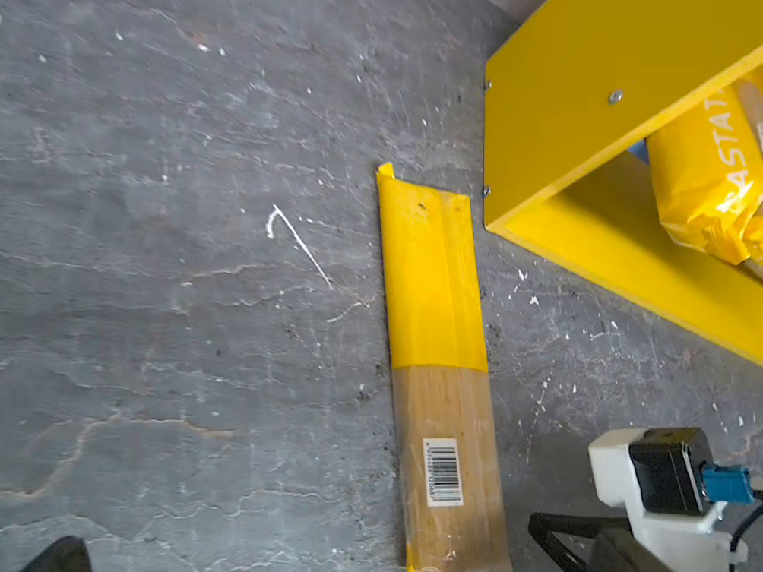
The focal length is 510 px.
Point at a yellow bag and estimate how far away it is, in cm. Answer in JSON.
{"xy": [710, 175], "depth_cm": 31.2}
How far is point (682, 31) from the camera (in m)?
0.335
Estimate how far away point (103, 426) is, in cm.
26.8
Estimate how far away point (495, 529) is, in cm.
33.6
